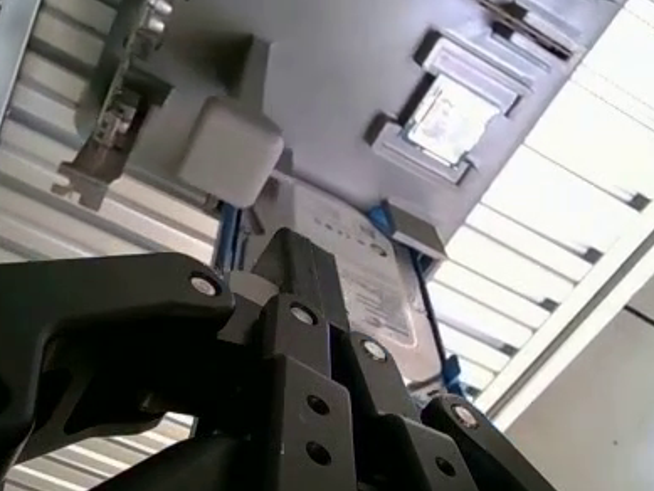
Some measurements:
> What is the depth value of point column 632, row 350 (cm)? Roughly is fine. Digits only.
148
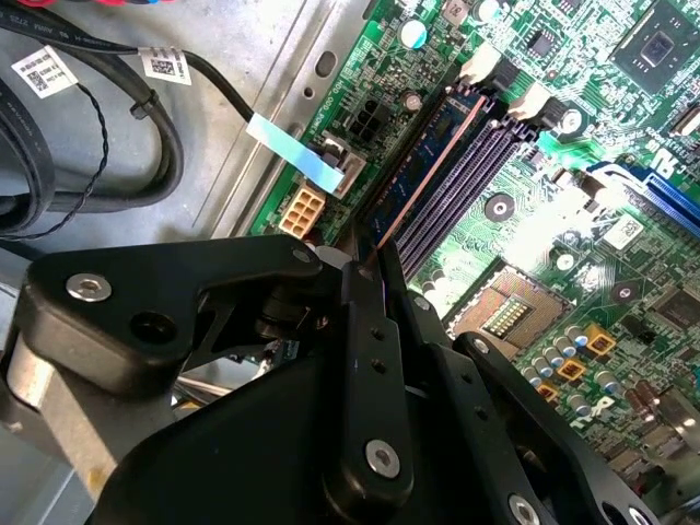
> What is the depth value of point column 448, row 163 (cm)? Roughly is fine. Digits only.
16
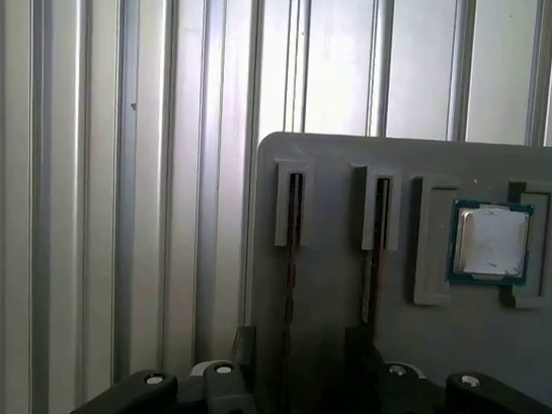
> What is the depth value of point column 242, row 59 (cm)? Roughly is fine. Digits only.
19
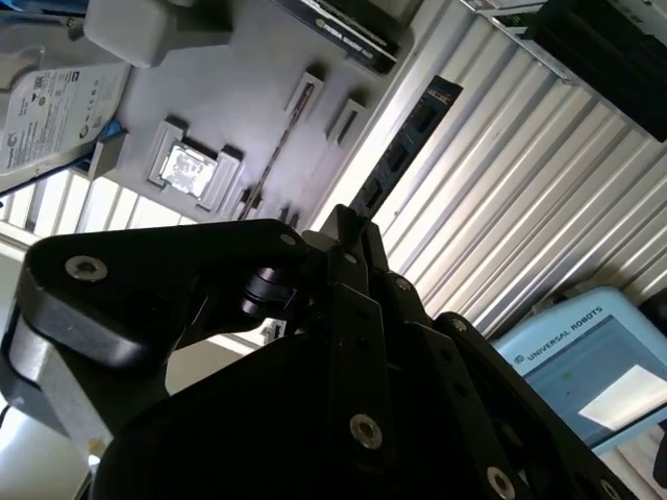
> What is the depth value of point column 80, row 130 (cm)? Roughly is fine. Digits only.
27
